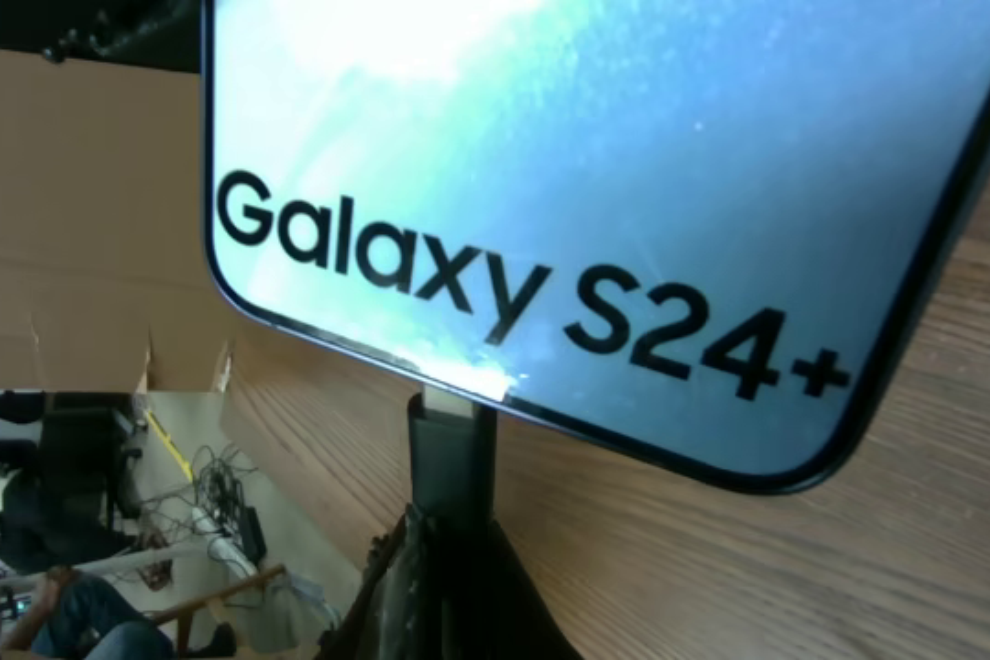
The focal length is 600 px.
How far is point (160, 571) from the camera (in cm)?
244.8
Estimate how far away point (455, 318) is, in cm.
6.1
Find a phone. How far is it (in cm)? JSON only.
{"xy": [582, 165], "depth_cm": 5.2}
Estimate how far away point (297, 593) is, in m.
1.789
